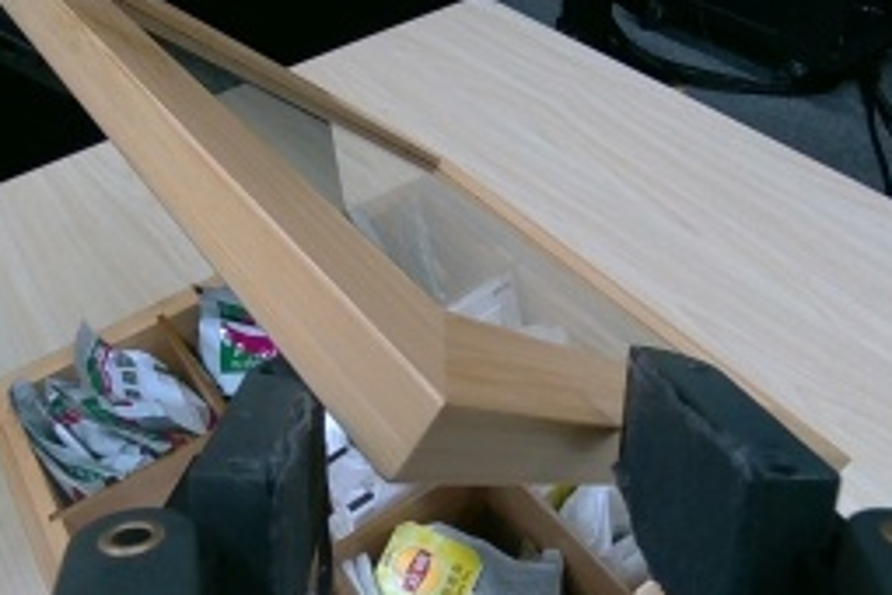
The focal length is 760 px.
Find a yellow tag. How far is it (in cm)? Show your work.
Pixel: (428, 572)
Edge pixels: (382, 554), (468, 593)
Size in the image = sqrt((468 - 382)^2 + (593 - 554)^2) = 94 px
True size: about 3.1 cm
Depth = focal length * true size / size in the image = 760 * 3.1 / 94 = 25.1 cm
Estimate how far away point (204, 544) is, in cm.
7.0
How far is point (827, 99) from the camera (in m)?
1.637
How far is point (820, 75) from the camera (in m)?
1.620
